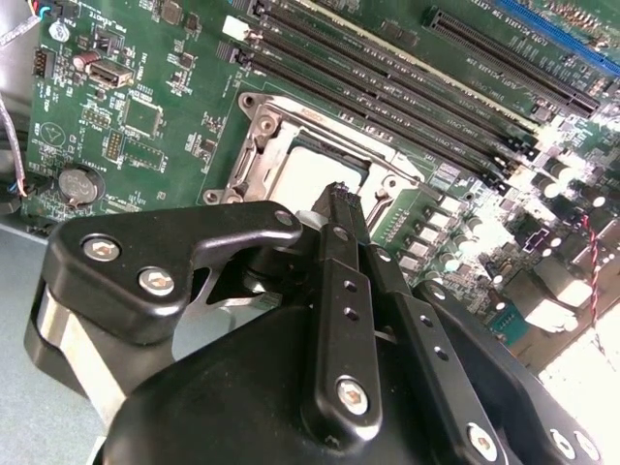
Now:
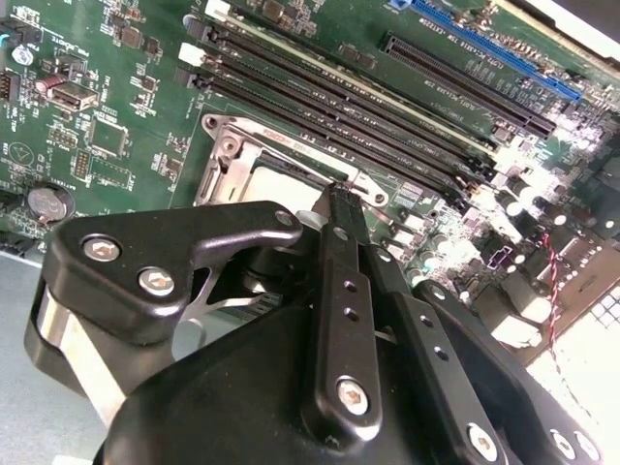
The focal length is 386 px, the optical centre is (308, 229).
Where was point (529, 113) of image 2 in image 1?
[573, 91]
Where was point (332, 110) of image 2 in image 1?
[373, 89]
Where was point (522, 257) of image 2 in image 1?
[558, 240]
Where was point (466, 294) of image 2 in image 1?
[499, 278]
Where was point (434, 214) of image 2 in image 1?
[470, 197]
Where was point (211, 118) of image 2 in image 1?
[248, 97]
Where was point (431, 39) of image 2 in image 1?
[476, 14]
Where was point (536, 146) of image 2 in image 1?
[576, 126]
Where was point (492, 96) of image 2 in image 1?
[537, 73]
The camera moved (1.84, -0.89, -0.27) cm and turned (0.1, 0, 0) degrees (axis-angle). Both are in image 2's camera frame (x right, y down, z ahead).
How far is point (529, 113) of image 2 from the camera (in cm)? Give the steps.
In image 1: (573, 91)
Lens distortion: small
Without the rotation = (573, 91) rotated by (-0.1, 0, 0) degrees = (573, 92)
Shift in x = 573 - 529 = 44 px
Pixels from centre = 573 - 308 = 265 px
Depth = (focal length * move right - pixels from centre * move ahead) / shift = (386 * 1.84 - 265 * (-0.27)) / 44 = (710.24 - (-71.55)) / 44 = 781.79 / 44 = 17.8 cm
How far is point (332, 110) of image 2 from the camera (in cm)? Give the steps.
In image 1: (373, 89)
Lens distortion: small
Without the rotation = (373, 89) rotated by (-0.1, 0, 0) degrees = (373, 90)
Shift in x = 373 - 332 = 41 px
Pixels from centre = 373 - 308 = 65 px
Depth = (focal length * move right - pixels from centre * move ahead) / shift = (386 * 1.84 - 65 * (-0.27)) / 41 = (710.24 - (-17.55)) / 41 = 727.79 / 41 = 17.8 cm
